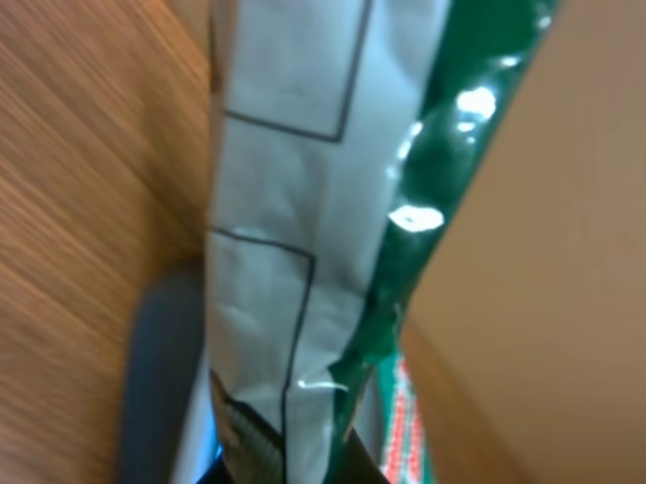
Query: Compare the depth of the spot at (182,57) and the spot at (455,348); which is closer to the camera? Use a full sentence.
Result: The nearer to the camera, of the spot at (182,57) and the spot at (455,348), is the spot at (182,57).
Query: Which one is farther, camera-wise: the spot at (611,202) or the spot at (473,242)? Use a full sentence.
Result: In this photo, of the spot at (611,202) and the spot at (473,242), the more distant one is the spot at (473,242).
Query: which is deeper the spot at (179,22) or the spot at (432,343)
Use a full sentence.
Result: Comparing the spot at (179,22) with the spot at (432,343), the object at greater depth is the spot at (432,343).
Query: How far is the spot at (524,309) from where the picture was taken in centimetres? Use a full sentence.
Result: In this image, the depth of the spot at (524,309) is roughly 34.4 cm.
Query: Give an estimate of the distance between the spot at (432,343) and the spot at (182,57). Give it in centimetres. Use a full sentence.
Result: Measured in 3D, the distance from the spot at (432,343) to the spot at (182,57) is 32.8 cm.
